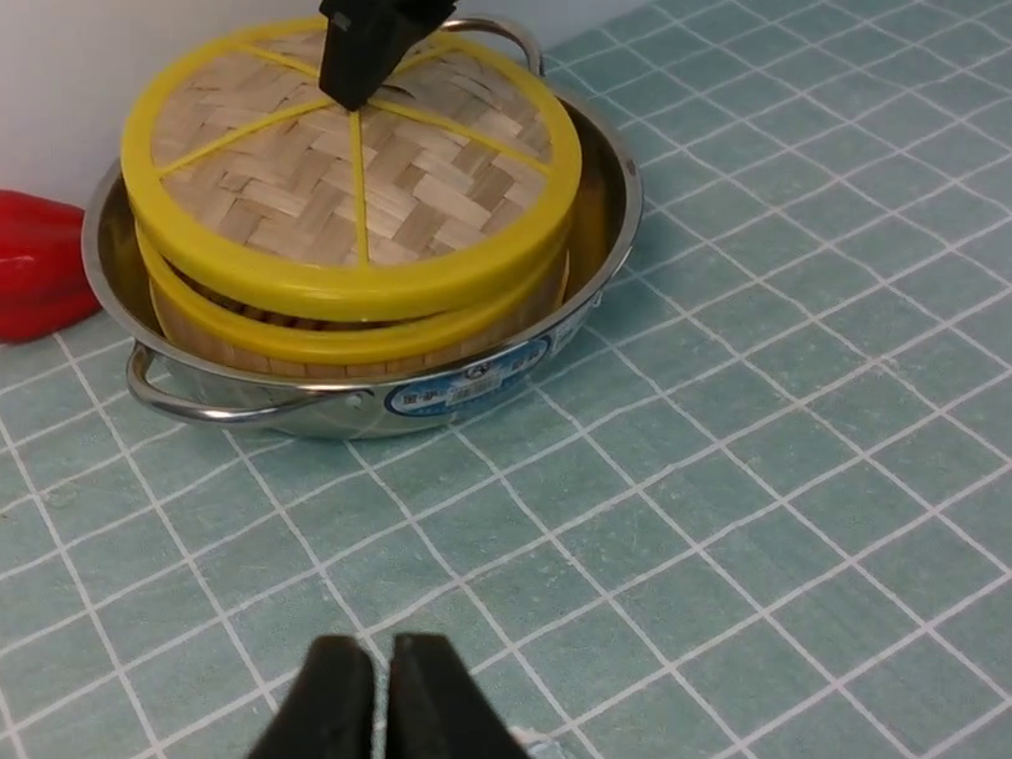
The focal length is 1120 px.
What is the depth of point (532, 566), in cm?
48.3
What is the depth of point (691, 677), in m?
0.441
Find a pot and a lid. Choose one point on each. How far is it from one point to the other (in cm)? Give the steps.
Pot: pixel (213, 396), depth ~ 51.0 cm
Lid: pixel (340, 215), depth ~ 48.2 cm
Offset in the image plane ~ 9.6 cm
Depth offset = 51.0 - 48.2 = 2.8 cm
Distance = sqrt(offset in the image plane**2 + depth offset**2) = sqrt(9.6**2 + 2.8**2) = 10.0 cm
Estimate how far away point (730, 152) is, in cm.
68.9
